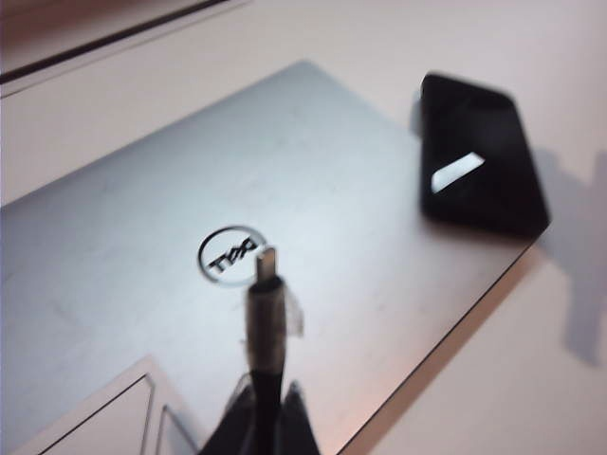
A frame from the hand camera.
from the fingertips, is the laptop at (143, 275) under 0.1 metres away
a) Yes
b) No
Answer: b
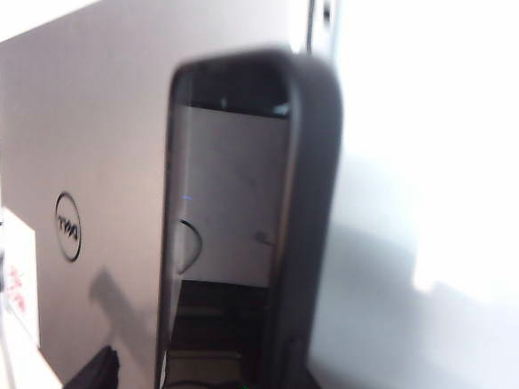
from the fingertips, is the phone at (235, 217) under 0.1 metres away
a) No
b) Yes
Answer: b
